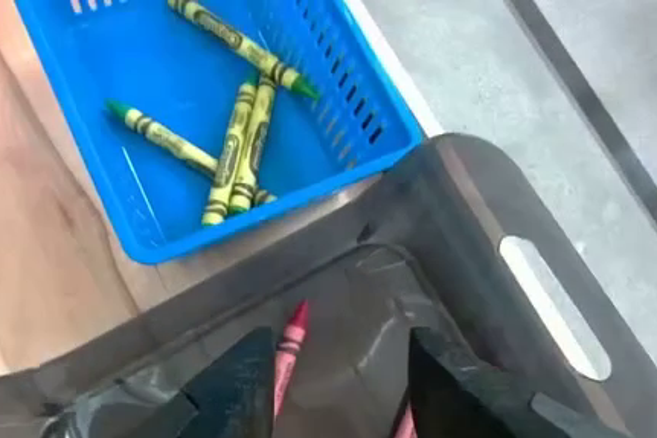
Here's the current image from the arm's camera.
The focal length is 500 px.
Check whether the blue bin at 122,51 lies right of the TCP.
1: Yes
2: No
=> 2
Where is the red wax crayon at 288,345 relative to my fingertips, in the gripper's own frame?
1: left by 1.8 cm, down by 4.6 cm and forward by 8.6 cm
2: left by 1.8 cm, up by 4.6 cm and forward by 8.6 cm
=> 1
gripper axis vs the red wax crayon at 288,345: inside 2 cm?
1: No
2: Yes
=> 1
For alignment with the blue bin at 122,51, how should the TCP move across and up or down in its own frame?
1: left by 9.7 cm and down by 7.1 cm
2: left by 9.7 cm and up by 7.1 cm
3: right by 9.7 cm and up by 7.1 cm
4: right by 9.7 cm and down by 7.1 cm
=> 2
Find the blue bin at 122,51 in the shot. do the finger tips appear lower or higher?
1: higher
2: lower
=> 2
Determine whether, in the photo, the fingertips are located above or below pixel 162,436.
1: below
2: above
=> 2
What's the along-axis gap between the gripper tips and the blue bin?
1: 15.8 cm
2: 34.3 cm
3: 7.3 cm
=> 1
